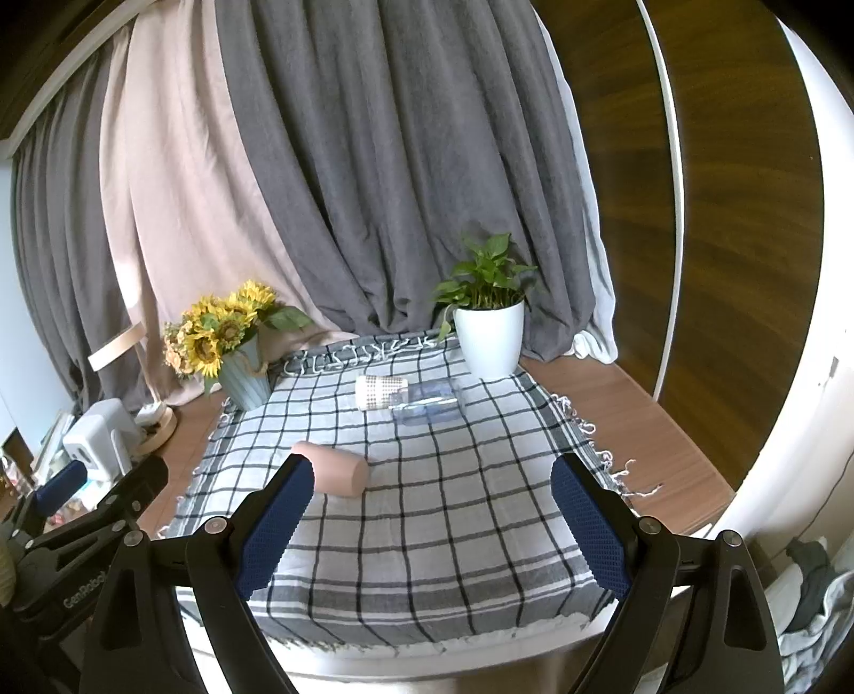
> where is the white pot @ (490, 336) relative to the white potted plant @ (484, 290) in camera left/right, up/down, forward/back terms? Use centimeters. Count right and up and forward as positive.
[+0.9, -8.6, -0.4]
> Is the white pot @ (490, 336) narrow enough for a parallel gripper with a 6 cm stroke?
no
